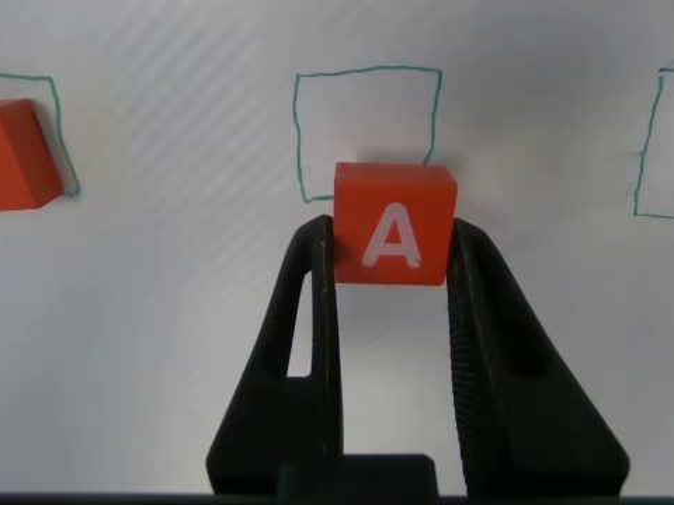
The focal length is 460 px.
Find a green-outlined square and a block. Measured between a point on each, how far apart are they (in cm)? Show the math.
Green-outlined square: pixel (379, 68), depth: about 12.6 cm
Block: pixel (395, 198), depth: about 10.8 cm
Difference across the image: about 3.9 cm
Depth difference = 12.6 - 10.8 = 1.8 cm
Distance = sqrt(difference across the image^2 + depth difference^2) = sqrt(3.9^2 + 1.8^2) = 4.3 cm
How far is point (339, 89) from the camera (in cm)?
12.9
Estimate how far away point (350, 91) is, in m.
0.129
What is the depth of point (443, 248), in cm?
11.2
